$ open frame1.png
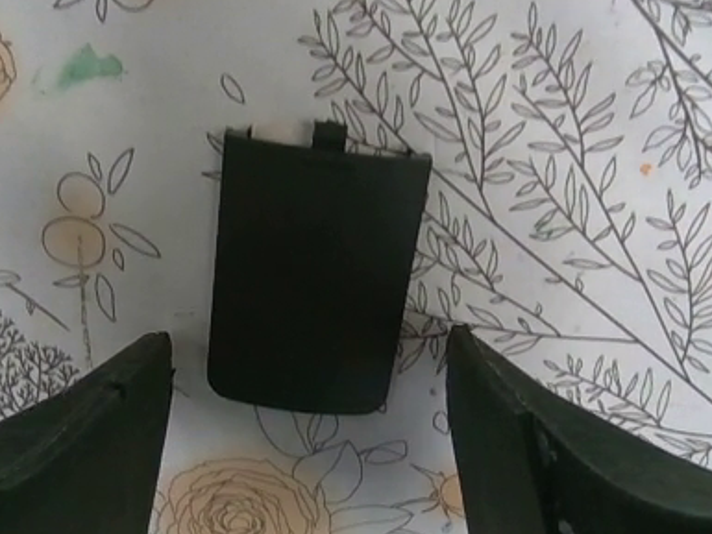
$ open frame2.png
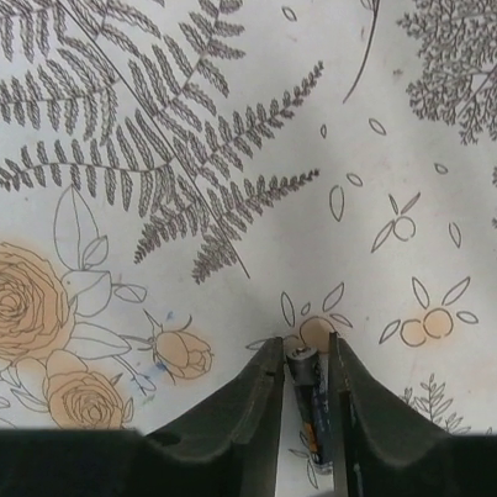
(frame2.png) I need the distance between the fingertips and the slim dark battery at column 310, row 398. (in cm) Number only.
1.7
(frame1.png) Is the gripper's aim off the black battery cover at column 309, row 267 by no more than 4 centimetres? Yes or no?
yes
